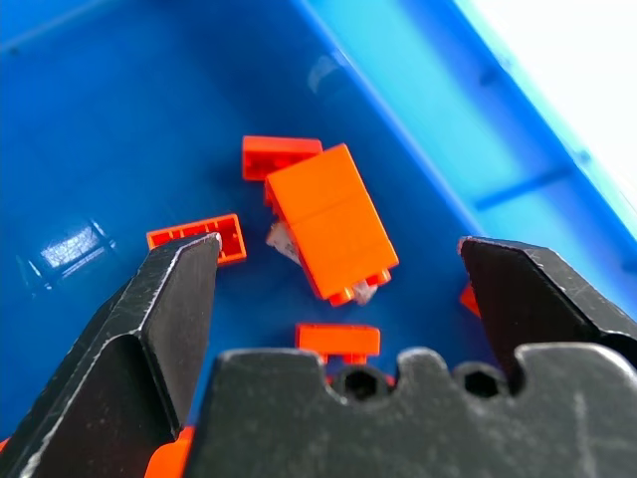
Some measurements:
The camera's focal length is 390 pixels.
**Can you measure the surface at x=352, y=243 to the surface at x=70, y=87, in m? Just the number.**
0.132

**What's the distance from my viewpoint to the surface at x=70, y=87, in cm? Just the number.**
15.9

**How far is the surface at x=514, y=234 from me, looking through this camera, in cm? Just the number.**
15.6

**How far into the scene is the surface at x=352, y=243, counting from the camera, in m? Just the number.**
0.134

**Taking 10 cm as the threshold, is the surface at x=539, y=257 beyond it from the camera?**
Nope.

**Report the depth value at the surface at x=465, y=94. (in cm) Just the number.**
13.7

